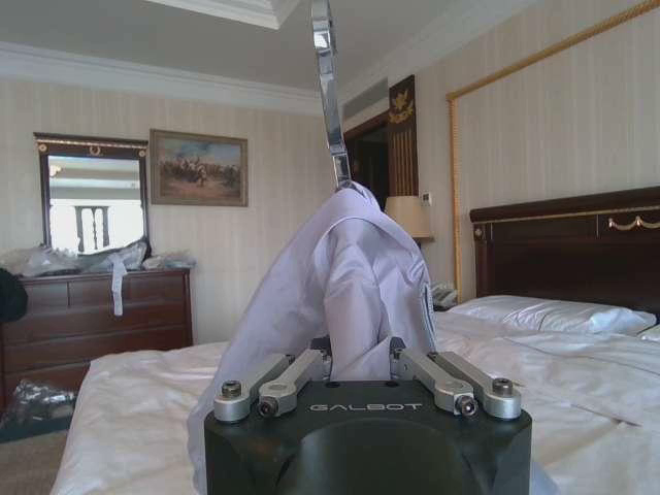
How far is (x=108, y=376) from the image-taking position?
4.175ft

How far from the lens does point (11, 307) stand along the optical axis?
2.46 m

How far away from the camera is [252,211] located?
3764mm

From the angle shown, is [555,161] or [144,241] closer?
[555,161]

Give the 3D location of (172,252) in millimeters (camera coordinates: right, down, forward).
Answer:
(-1249, -6, 3175)

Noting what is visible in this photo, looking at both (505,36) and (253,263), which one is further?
(253,263)

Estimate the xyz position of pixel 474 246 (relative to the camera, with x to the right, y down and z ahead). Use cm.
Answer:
(93.2, -3.9, 264.9)

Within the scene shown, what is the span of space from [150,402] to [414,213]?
7.003ft

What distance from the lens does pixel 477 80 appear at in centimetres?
256.8

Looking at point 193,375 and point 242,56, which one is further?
point 242,56

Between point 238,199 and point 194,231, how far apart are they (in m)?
0.49

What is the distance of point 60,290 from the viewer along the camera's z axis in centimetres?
264.3

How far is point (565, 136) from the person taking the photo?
2.09 metres

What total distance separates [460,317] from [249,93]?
291.8cm

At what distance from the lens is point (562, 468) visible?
69.7cm

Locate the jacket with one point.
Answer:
(340, 277)

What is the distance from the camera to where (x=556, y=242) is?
2108 millimetres

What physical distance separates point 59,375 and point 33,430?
15.80 inches
